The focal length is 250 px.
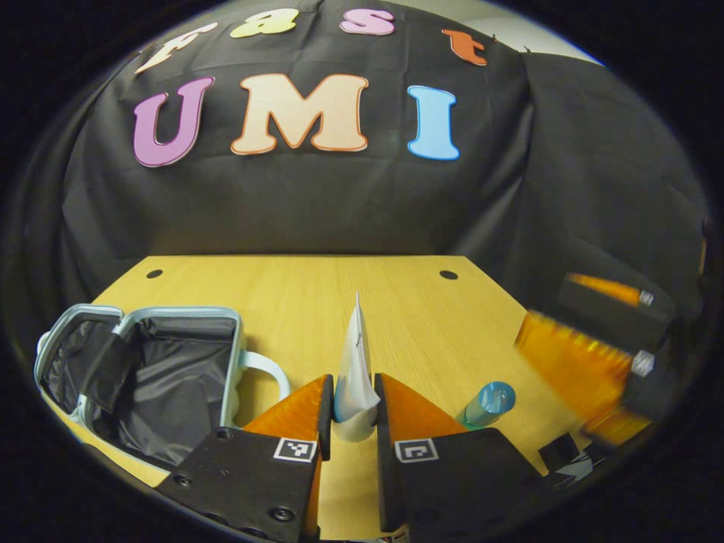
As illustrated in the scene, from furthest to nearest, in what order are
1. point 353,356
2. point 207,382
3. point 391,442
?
1. point 207,382
2. point 353,356
3. point 391,442

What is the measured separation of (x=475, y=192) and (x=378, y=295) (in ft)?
1.554

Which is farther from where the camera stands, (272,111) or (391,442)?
(272,111)

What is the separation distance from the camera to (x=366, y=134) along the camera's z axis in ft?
1.774

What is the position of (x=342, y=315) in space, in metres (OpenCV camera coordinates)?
(-0.036, 0.095, 0.451)

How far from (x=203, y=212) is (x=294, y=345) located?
514mm

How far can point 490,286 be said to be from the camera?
1.959 feet

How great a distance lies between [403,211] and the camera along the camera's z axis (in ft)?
2.221

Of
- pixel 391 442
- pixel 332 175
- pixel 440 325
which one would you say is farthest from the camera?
pixel 332 175

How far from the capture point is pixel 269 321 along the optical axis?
413 mm

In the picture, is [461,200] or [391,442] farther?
[461,200]

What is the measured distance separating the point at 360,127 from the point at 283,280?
486 millimetres

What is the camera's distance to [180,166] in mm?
463

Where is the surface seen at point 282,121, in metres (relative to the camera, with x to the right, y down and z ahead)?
(-0.197, -0.429, 0.474)

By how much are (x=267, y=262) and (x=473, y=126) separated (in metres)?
0.776

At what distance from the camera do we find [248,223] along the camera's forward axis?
613 millimetres

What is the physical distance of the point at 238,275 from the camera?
1.820 feet

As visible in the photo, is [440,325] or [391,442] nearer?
[391,442]

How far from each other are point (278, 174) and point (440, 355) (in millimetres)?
595

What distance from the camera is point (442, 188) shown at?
64.9 centimetres

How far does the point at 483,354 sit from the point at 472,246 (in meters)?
0.455

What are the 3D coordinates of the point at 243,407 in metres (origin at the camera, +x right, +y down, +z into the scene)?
(-0.153, 0.200, 0.239)

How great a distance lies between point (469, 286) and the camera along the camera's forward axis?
59.0 centimetres
